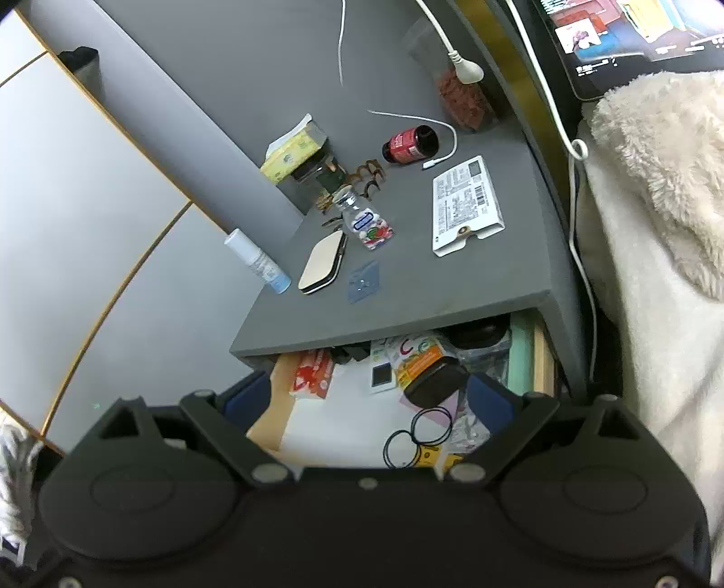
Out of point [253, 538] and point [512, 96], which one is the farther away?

Point [512, 96].

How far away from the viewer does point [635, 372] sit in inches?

7 inches.

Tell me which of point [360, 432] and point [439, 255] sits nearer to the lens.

Point [439, 255].

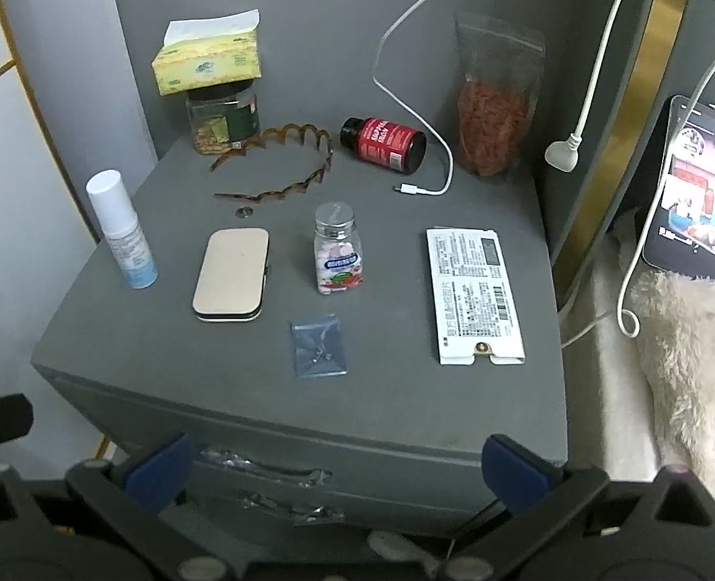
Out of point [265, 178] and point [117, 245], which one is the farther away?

Point [265, 178].

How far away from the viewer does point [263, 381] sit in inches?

14 inches.

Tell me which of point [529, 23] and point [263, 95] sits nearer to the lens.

Point [529, 23].

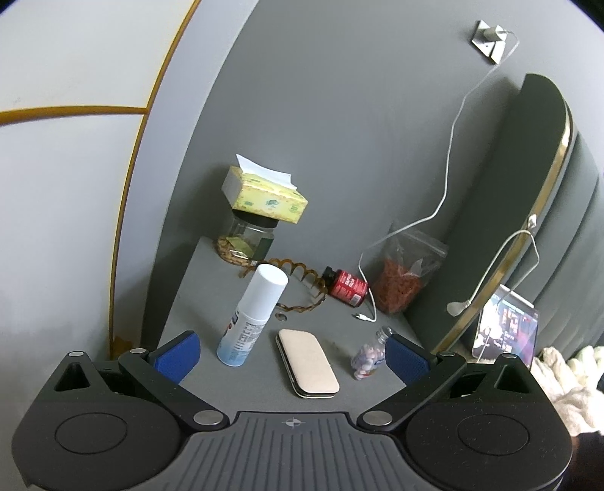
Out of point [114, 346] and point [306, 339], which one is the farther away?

Point [114, 346].

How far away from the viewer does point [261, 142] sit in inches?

20 inches.

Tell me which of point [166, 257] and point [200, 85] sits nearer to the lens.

Point [200, 85].

